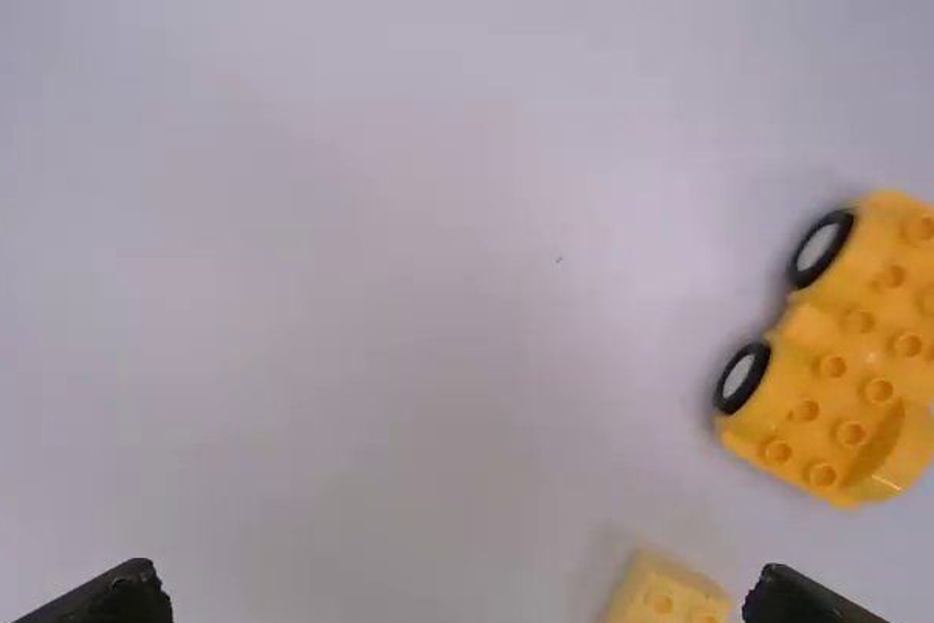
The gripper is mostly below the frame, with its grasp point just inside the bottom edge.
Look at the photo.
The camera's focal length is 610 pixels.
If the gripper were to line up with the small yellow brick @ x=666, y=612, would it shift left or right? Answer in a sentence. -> I'd say right.
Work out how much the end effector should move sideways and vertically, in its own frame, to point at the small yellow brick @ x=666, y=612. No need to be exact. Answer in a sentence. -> Go 3 inches right and 4 inches down.
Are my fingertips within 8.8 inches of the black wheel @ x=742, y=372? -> yes
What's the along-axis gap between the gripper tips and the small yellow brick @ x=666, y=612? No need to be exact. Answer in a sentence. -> I'd say 3 inches.
